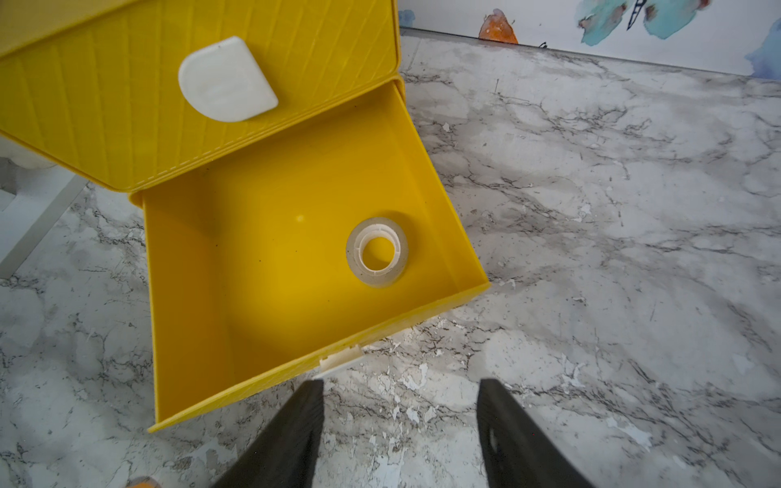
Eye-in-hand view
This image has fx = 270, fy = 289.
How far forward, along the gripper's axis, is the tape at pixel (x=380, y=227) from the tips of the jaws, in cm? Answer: 12.4
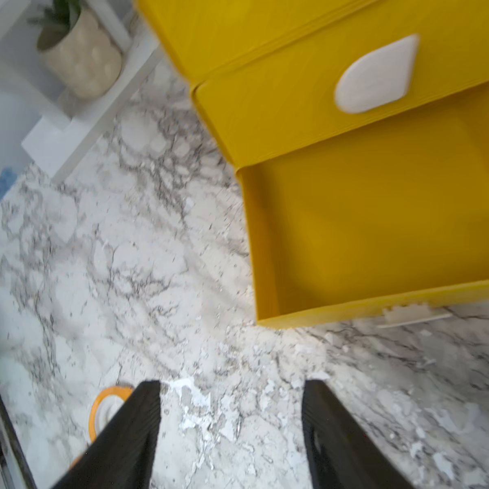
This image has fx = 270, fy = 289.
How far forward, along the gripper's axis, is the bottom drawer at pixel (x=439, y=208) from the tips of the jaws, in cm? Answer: 14.2
